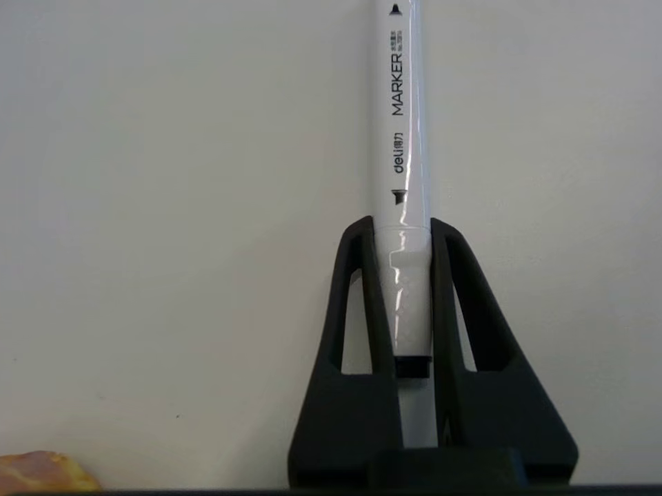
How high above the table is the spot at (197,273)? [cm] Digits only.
0.0

